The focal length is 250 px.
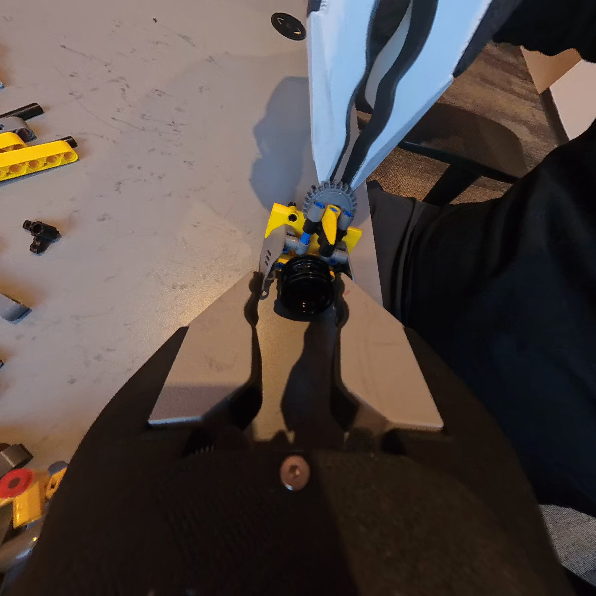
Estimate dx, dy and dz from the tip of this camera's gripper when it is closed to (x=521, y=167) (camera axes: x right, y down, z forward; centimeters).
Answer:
(33.8, -18.2, 22.6)

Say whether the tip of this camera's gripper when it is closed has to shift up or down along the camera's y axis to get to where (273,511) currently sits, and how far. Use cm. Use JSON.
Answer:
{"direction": "down", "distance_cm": 5.3}

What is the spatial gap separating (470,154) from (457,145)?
0.078 ft

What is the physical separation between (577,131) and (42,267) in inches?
116.22

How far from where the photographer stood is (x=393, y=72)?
107 millimetres

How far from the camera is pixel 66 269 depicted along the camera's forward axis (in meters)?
0.13

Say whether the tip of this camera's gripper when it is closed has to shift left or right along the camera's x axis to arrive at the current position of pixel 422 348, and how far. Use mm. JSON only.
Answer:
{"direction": "right", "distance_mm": 42}

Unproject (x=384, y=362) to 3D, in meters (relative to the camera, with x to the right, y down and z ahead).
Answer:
(0.027, 0.020, 0.079)

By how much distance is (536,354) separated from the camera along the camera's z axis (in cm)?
18.3

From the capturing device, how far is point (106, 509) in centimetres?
4.8

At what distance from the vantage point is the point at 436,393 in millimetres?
69

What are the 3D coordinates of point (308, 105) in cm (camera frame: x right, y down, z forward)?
(0.9, -16.8, 21.8)

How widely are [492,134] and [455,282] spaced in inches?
11.83

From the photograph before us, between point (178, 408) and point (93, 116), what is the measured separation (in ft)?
0.63

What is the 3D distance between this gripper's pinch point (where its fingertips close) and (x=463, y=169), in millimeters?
403

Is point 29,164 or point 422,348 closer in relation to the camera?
point 422,348

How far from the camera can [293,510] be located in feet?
0.15

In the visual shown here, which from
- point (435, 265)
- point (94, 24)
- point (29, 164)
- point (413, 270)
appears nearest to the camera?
point (29, 164)

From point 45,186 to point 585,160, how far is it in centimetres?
36.7

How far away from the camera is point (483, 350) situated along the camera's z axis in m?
0.21

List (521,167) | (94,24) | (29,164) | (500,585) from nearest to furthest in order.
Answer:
(500,585)
(29,164)
(94,24)
(521,167)

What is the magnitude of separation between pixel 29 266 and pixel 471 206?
38.9cm

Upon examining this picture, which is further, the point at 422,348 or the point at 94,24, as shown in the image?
the point at 94,24

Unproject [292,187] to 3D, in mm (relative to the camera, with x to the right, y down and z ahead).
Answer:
(-4, -82, 187)

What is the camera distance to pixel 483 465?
0.05m

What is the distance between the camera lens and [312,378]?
0.495ft

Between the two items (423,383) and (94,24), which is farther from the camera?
(94,24)
